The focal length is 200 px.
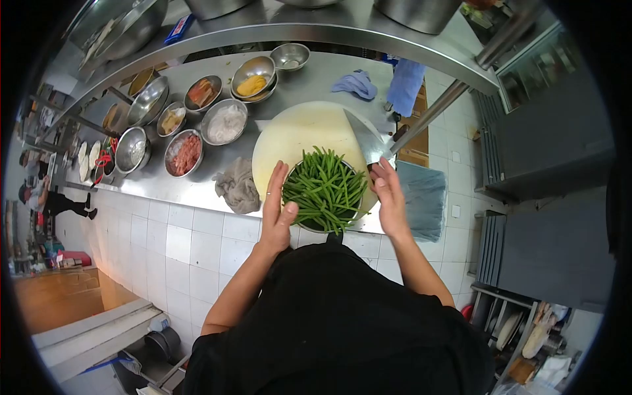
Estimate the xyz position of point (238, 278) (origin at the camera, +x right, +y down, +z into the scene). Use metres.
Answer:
(-0.150, 0.141, 0.373)

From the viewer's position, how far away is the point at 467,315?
44.90 inches

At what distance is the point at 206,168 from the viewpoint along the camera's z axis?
2.034 ft

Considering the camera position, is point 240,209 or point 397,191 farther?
point 240,209

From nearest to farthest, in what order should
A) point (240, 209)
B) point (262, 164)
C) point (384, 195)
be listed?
point (384, 195) < point (262, 164) < point (240, 209)

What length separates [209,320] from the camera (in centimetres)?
32.9

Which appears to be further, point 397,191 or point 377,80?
point 377,80

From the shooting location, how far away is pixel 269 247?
36.6cm

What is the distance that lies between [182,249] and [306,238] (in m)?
0.984

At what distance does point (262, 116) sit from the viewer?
0.645 metres

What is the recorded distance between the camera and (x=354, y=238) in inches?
57.10

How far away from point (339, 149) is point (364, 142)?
72 mm

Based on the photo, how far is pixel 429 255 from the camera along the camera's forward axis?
1.360 metres

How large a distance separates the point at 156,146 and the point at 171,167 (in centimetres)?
24.6

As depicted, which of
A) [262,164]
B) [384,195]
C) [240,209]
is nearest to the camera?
[384,195]

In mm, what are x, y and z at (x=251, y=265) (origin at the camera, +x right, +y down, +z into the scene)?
(-120, 111, 375)

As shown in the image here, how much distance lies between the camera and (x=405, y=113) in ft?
1.740

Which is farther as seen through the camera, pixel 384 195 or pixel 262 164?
pixel 262 164

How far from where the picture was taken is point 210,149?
0.620m

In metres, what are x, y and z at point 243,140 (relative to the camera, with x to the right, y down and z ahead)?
(-0.235, -0.236, 0.639)

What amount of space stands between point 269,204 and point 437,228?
31.48 inches

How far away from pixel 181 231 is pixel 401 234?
1.552 meters

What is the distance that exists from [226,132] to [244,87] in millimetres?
172
